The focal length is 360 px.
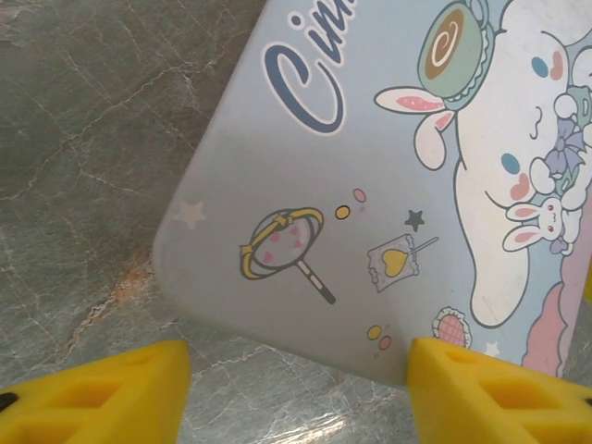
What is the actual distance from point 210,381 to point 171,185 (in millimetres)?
80

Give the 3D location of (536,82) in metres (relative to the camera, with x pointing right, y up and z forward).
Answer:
(0.076, 0.043, 0.112)

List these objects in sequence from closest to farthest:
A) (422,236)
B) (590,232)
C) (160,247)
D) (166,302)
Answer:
1. (160,247)
2. (422,236)
3. (590,232)
4. (166,302)

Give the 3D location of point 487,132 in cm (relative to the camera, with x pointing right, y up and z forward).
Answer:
(5.5, 2.5, 10.1)

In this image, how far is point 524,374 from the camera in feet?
0.234

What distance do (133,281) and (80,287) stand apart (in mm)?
18

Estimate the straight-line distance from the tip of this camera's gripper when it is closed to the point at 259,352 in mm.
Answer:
66

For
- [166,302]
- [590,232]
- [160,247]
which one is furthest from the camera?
[166,302]

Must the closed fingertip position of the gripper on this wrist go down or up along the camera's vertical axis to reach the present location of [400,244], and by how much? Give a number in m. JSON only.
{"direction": "up", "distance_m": 0.029}

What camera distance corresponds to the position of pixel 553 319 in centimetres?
10.9

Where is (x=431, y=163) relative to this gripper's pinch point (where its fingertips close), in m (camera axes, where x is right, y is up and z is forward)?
(0.036, 0.051, 0.004)

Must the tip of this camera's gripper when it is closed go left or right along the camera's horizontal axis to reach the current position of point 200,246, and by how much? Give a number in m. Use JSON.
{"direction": "left", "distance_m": 0.020}

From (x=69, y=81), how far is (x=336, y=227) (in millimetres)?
115

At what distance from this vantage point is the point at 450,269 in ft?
0.317

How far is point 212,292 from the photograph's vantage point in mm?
76

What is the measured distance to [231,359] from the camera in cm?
15.0

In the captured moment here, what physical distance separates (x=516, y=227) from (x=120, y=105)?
0.467ft

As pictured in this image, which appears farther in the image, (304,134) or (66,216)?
(66,216)

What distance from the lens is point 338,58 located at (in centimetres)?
8.7

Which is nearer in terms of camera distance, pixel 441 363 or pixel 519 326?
pixel 441 363

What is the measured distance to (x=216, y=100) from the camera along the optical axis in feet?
0.496

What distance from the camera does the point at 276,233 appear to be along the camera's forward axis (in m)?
0.082

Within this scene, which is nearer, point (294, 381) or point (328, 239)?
point (328, 239)

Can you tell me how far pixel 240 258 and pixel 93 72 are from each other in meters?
0.106

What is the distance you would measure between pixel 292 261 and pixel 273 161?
2.3cm

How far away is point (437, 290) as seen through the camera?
95 mm

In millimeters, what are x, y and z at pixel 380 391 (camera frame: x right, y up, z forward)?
(43, -82, 175)
